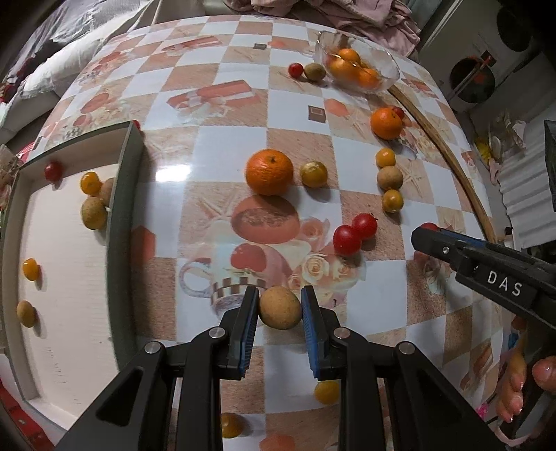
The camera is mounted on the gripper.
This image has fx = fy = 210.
- the point at (x=219, y=287) depth from viewpoint: 0.147 m.
- the point at (x=419, y=333) depth from viewpoint: 0.163 m.
- the point at (x=239, y=119) depth from viewpoint: 0.185 m.
